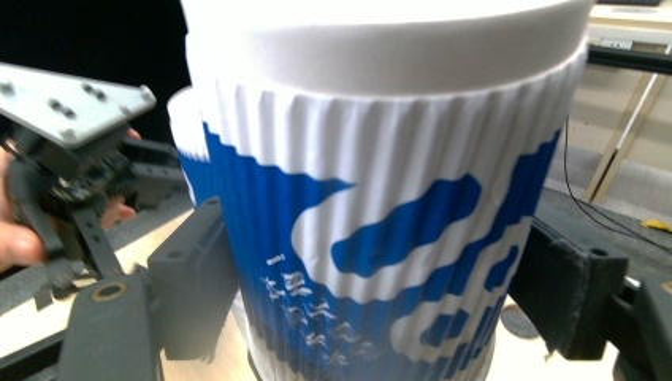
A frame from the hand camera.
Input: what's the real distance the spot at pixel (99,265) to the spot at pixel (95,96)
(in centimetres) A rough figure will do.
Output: approx 10 cm
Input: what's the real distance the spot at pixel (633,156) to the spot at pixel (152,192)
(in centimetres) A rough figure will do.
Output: approx 168 cm
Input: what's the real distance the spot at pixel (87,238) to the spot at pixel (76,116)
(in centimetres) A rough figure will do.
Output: approx 7 cm
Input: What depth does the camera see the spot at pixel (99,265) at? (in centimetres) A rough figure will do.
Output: About 19 cm from the camera.
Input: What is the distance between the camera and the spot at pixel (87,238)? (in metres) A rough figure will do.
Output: Close to 0.19 m.
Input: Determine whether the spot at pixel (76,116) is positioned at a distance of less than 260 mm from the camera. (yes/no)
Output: yes
